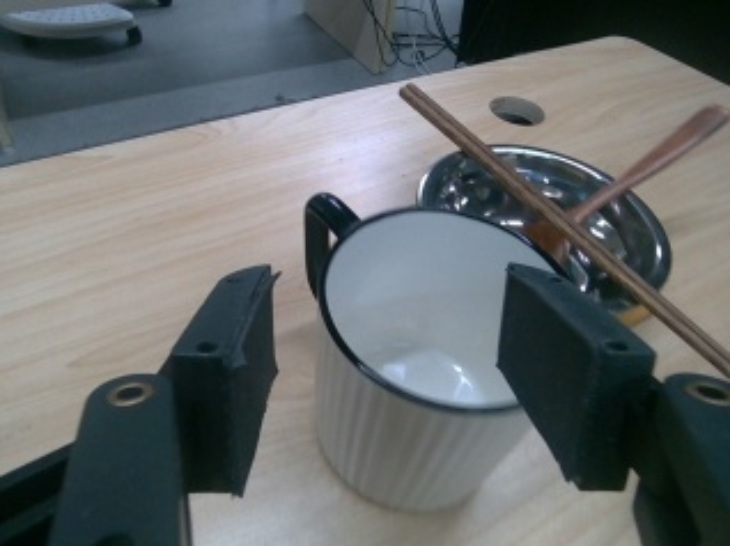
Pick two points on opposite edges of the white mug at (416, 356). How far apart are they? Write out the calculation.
True size: about 12.2 cm
Endpoints: (394, 508), (437, 213)
Size in the image = sqrt((437 - 394)^2 + (508 - 213)^2) = 298 px
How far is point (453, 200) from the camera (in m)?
0.293
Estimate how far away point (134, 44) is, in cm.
171.9
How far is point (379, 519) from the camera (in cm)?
20.9
